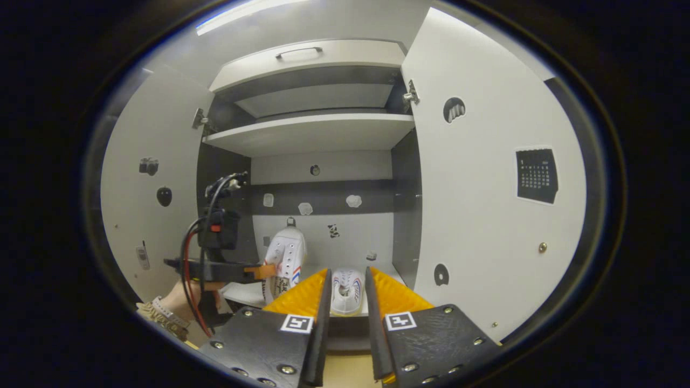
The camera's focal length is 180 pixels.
<question>Which has more distance from the camera: the surface at x=279, y=195 or the surface at x=416, y=95?</question>
<answer>the surface at x=279, y=195</answer>
<question>What is the Euclidean distance between the surface at x=477, y=138 and the surface at x=262, y=135?</question>
<answer>roughly 41.1 centimeters</answer>
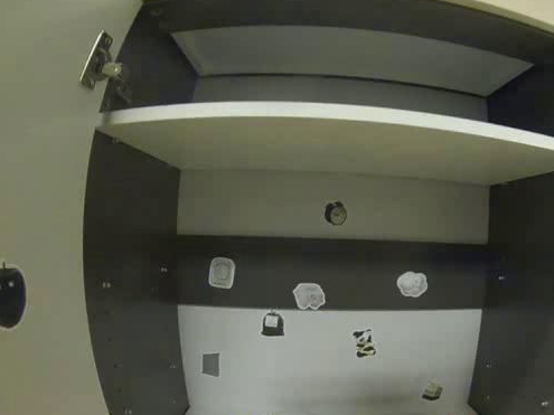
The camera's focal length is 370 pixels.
<question>Which has more distance from the camera: the surface at x=438, y=298 or the surface at x=531, y=97?</question>
<answer>the surface at x=438, y=298</answer>
<question>What is the Euclidean distance between the surface at x=438, y=298 and the surface at x=349, y=390?</question>
<answer>roughly 22.3 centimeters</answer>
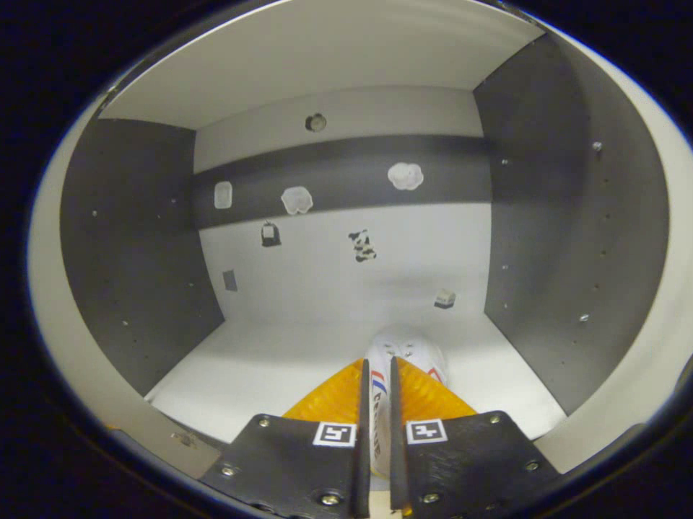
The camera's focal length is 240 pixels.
<question>Which has more distance from the camera: the surface at x=258, y=162 or the surface at x=465, y=380?</question>
<answer>the surface at x=258, y=162</answer>
<question>What is the Euclidean distance between the surface at x=487, y=215 and the surface at x=502, y=385?</question>
<answer>roughly 27.2 centimeters</answer>
